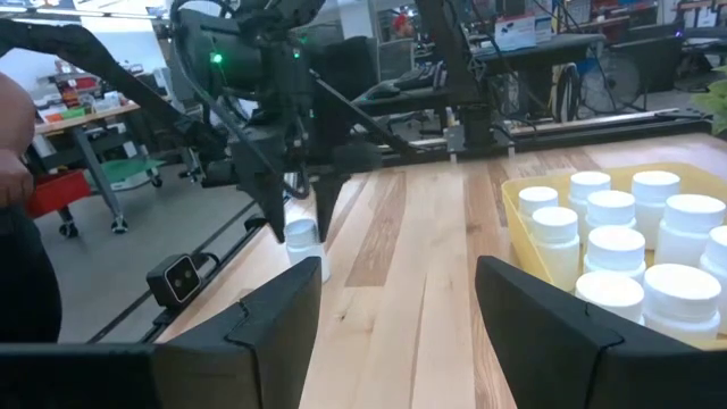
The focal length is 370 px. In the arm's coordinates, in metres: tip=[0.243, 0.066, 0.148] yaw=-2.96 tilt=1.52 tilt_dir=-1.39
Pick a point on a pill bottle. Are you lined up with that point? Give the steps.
Pill bottle: at (683, 290)
Spot straight below the gripper: below the image
Error right in the image ≈ 0.164 m
Error up in the image ≈ 0.085 m
Image right, in the arm's axes = (cos(yaw), sin(yaw)) = (cos(-2.96), sin(-2.96)) = (-0.984, -0.181)
Image up, in the arm's axes = (-sin(yaw), cos(yaw)) = (0.181, -0.984)
Move = error right × image right + error up × image up = 0.164 × (-0.984, -0.181) + 0.085 × (0.181, -0.984) = (-0.146, -0.113) m
Goal = tip + move = (0.243, 0.066) + (-0.146, -0.113) = (0.097, -0.047) m
Length of the move = √((-0.146)² + (-0.113)²) = 0.185 m
Lined up (within 0.02 m)? 0.185 ≥ 0.02, so no
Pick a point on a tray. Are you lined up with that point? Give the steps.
Tray: at (700, 182)
Spot straight below the gripper: below the image
Error right in the image ≈ 0.307 m
Error up in the image ≈ 0.246 m
Image right, in the arm's axes = (cos(yaw), sin(yaw)) = (cos(-2.96), sin(-2.96)) = (-0.984, -0.181)
Image up, in the arm's axes = (-sin(yaw), cos(yaw)) = (0.181, -0.984)
Move = error right × image right + error up × image up = 0.307 × (-0.984, -0.181) + 0.246 × (0.181, -0.984) = (-0.258, -0.298) m
Goal = tip + move = (0.243, 0.066) + (-0.258, -0.298) = (-0.015, -0.232) m
Length of the move = √((-0.258)² + (-0.298)²) = 0.394 m
Lined up (within 0.02 m)? 0.394 ≥ 0.02, so no
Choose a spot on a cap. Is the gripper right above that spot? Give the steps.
Cap: at (654, 183)
Spot straight below the gripper: below the image
Error right in the image ≈ 0.248 m
Error up in the image ≈ 0.226 m
Image right, in the arm's axes = (cos(yaw), sin(yaw)) = (cos(-2.96), sin(-2.96)) = (-0.984, -0.181)
Image up, in the arm's axes = (-sin(yaw), cos(yaw)) = (0.181, -0.984)
Move = error right × image right + error up × image up = 0.248 × (-0.984, -0.181) + 0.226 × (0.181, -0.984) = (-0.203, -0.267) m
Goal = tip + move = (0.243, 0.066) + (-0.203, -0.267) = (0.040, -0.201) m
Length of the move = √((-0.203)² + (-0.267)²) = 0.335 m
Lined up (within 0.02 m)? 0.335 ≥ 0.02, so no
